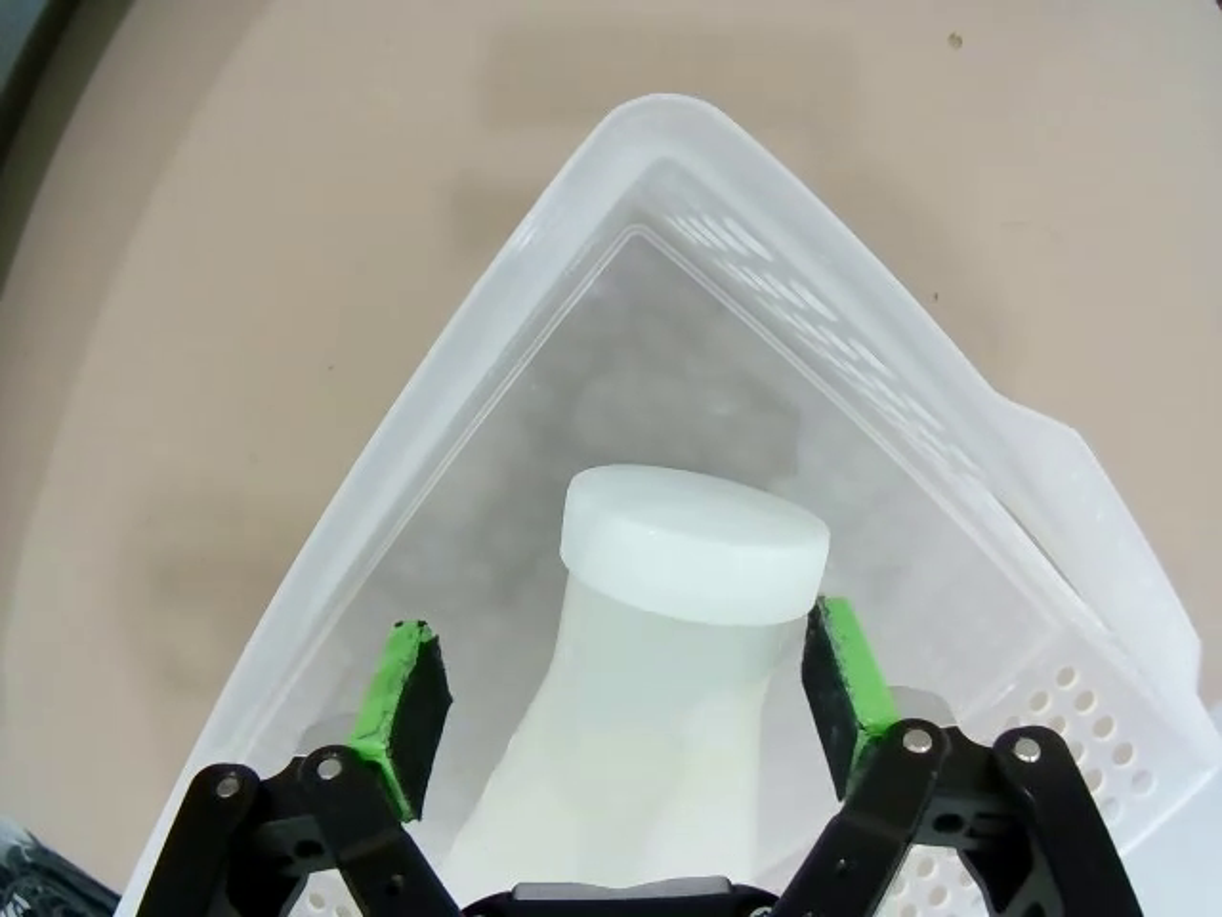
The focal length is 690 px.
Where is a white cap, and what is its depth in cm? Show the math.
Position in the image: (673, 543)
Opposite edges: (564, 521), (822, 573)
Apparent span = sqrt((822 - 564)**2 + (573 - 521)**2) = 263 px
Real span ~ 4.7 cm
Distance = focal length * real span / apparent span = 690 * 4.7 / 263 = 12.3 cm
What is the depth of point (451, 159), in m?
0.131
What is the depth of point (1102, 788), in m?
0.148
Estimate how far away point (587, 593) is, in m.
0.120
